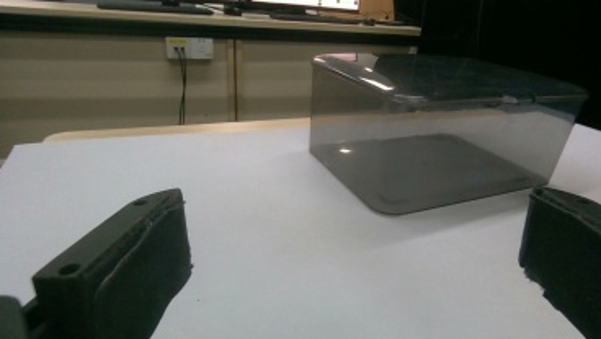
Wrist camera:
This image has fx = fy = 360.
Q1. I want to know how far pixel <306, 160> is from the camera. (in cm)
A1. 38.5

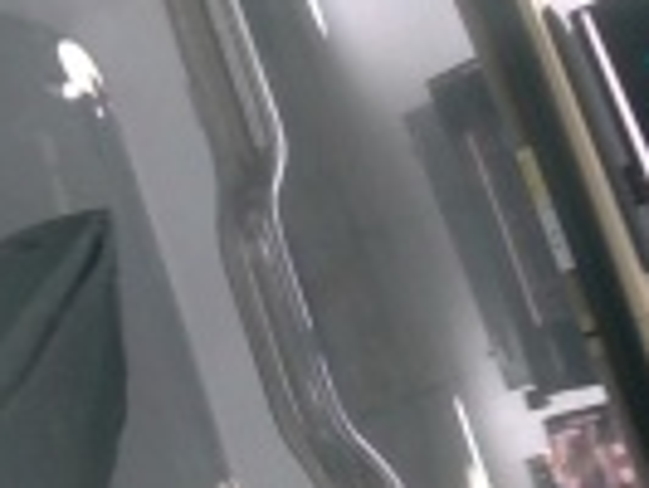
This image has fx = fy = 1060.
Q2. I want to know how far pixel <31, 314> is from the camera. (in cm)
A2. 8.4

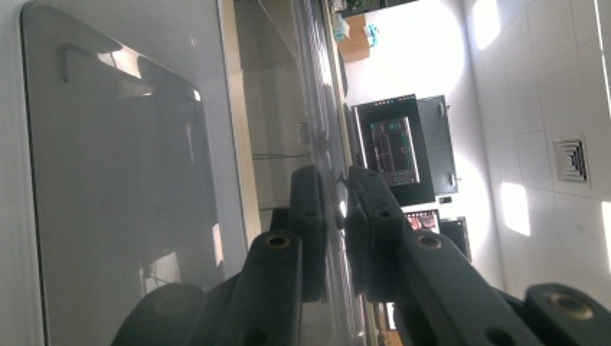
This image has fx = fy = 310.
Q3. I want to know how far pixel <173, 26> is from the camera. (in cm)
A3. 27.2

